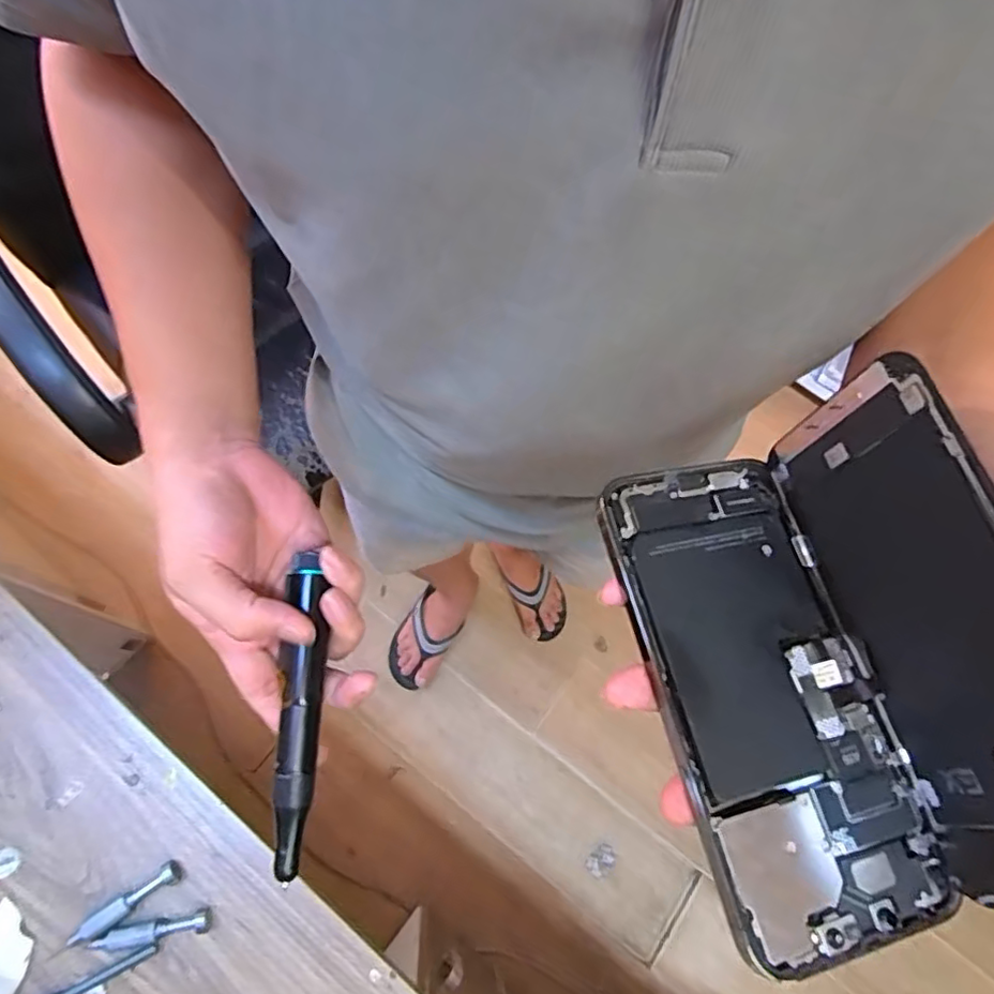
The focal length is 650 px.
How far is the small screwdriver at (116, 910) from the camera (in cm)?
51.3
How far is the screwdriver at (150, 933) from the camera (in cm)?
51.0
